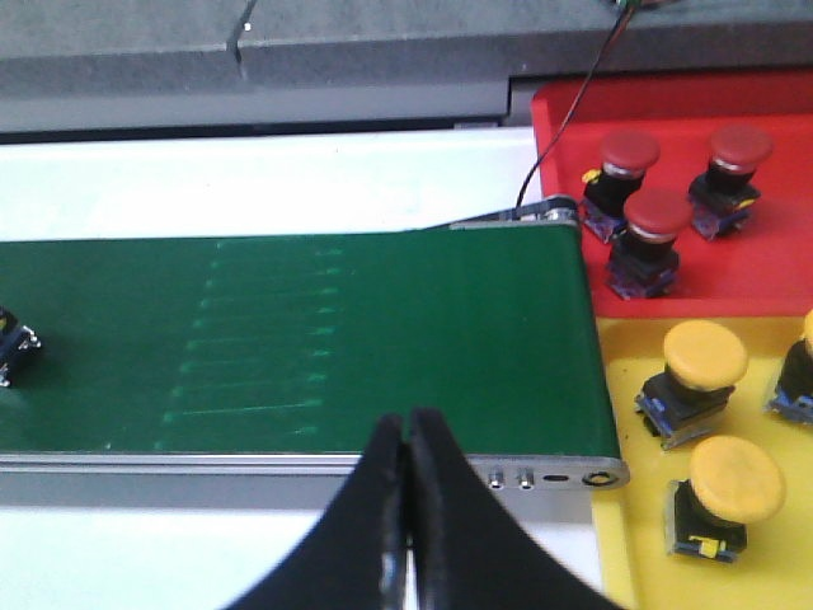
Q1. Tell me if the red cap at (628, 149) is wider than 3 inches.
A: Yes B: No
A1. B: No

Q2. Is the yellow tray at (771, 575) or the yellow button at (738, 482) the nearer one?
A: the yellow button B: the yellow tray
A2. A: the yellow button

